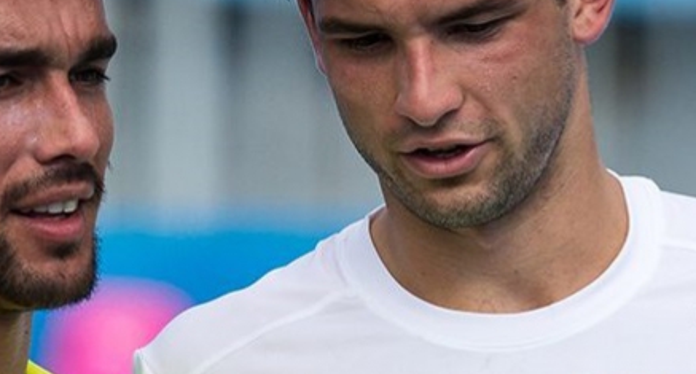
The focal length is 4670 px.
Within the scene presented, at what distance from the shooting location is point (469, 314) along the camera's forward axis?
246 inches

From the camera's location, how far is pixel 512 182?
615 centimetres

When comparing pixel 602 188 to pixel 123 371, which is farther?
pixel 123 371

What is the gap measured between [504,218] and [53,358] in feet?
12.4

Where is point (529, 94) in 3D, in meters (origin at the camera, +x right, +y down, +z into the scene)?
(0.24, -0.12, 6.13)

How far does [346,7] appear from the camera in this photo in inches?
238

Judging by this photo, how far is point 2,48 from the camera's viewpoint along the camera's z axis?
5.86 metres

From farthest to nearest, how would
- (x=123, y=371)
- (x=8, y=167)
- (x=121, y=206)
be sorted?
(x=121, y=206)
(x=123, y=371)
(x=8, y=167)

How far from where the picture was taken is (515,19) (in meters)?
6.11

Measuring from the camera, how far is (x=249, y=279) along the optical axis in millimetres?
10246

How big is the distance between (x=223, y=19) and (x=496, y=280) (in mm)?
6146

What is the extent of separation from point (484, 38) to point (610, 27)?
6.94 meters

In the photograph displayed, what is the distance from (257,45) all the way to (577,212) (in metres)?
6.13

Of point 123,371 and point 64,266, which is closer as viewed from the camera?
point 64,266

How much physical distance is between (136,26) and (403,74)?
6.15 metres

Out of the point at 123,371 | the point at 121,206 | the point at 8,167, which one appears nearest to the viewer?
the point at 8,167

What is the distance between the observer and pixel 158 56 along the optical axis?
39.8 feet

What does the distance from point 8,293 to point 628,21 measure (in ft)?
23.5

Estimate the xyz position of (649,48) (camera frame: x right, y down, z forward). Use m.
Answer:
(0.84, -0.39, 13.02)

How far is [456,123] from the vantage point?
19.7ft

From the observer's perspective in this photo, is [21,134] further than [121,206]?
No

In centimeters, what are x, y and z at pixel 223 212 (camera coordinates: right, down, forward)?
(-32, 7, 1218)

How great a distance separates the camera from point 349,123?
6.21 metres
